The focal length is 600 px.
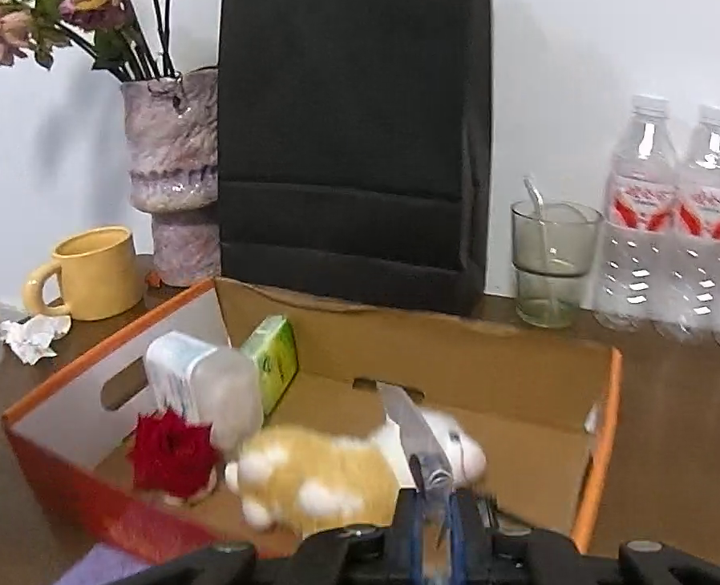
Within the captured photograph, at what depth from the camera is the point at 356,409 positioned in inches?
17.20

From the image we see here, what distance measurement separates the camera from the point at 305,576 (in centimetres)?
7.9

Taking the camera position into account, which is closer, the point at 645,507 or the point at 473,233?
the point at 645,507

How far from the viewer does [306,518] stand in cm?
27.3

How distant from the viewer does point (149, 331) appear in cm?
43.3

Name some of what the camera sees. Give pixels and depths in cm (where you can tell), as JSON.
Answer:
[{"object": "thin clear plastic packet", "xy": [410, 425]}, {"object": "box", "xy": [602, 425], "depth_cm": 29.3}, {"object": "clear tub", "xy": [201, 381]}, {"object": "glass", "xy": [550, 265]}, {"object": "plush toy", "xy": [337, 465], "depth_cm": 28.9}, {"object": "green tissue pack", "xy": [273, 357], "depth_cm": 43.8}]

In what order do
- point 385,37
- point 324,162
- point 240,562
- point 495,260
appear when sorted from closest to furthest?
point 240,562 < point 385,37 < point 324,162 < point 495,260

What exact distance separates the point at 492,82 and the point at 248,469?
0.435m

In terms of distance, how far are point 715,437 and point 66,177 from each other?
925 millimetres

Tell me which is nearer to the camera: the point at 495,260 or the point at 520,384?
the point at 520,384

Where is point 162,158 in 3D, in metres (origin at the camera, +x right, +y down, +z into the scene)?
(-0.211, -0.144, 0.599)

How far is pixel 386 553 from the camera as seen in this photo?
96mm

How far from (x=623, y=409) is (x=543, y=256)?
162 mm

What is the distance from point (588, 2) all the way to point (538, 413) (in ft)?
1.257

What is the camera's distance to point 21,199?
0.928 m

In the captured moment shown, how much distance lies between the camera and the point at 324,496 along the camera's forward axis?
0.274 m

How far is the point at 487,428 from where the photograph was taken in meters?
0.408

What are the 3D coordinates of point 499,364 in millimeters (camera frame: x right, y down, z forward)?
(96, 49, 405)
